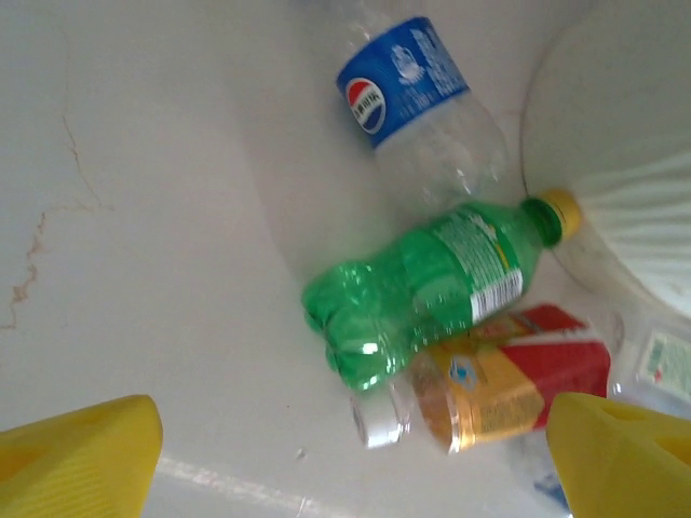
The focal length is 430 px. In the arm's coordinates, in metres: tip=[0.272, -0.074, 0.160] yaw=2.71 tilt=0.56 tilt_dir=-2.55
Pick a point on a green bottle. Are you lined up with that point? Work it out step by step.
Green bottle: at (455, 270)
Going straight down, the gripper lands at: (270, 329)
Gap right in the image ≈ 0.077 m
Gap up in the image ≈ 0.030 m
Image right, in the arm's axes = (cos(yaw), sin(yaw)) = (cos(2.71), sin(2.71)) = (-0.908, 0.418)
Image up, in the arm's axes = (-sin(yaw), cos(yaw)) = (-0.418, -0.908)
Move = gap right × image right + gap up × image up = 0.077 × (-0.908, 0.418) + 0.030 × (-0.418, -0.908) = (-0.082, 0.005) m
Target = tip + move = (0.272, -0.074) + (-0.082, 0.005) = (0.190, -0.069) m
Distance to move = √((-0.082)² + 0.005²) = 0.082 m
Lined up (within 0.02 m)? 0.082 ≥ 0.02, so no
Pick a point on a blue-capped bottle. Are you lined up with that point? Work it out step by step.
Blue-capped bottle: at (437, 142)
Going straight down, the gripper lands at: (270, 329)
Gap right in the image ≈ 0.071 m
Gap up in the image ≈ 0.090 m
Image right, in the arm's axes = (cos(yaw), sin(yaw)) = (cos(2.71), sin(2.71)) = (-0.908, 0.418)
Image up, in the arm's axes = (-sin(yaw), cos(yaw)) = (-0.418, -0.908)
Move = gap right × image right + gap up × image up = 0.071 × (-0.908, 0.418) + 0.090 × (-0.418, -0.908) = (-0.102, -0.052) m
Target = tip + move = (0.272, -0.074) + (-0.102, -0.052) = (0.170, -0.126) m
Distance to move = √((-0.102)² + (-0.052)²) = 0.114 m
Lined up (within 0.02 m)? 0.114 ≥ 0.02, so no
